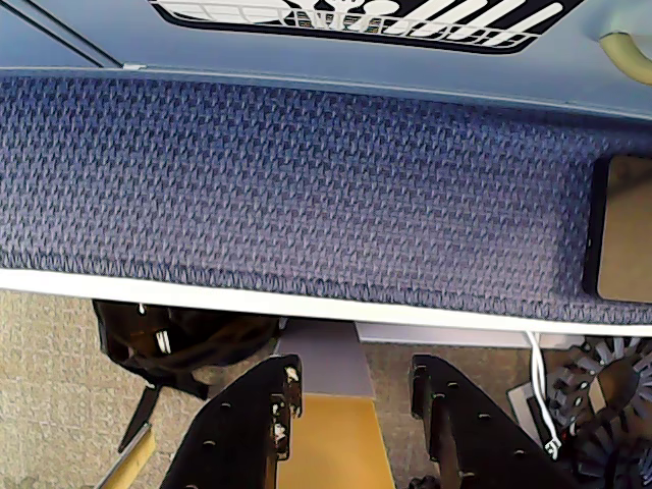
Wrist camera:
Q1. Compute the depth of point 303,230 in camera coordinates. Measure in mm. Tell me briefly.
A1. Point 303,230 is at a depth of 235 mm.

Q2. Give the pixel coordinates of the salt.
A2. I can't spot any salt.

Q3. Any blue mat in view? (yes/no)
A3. yes

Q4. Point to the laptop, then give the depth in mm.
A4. I can't answer that: there isn't a laptop in the photo.

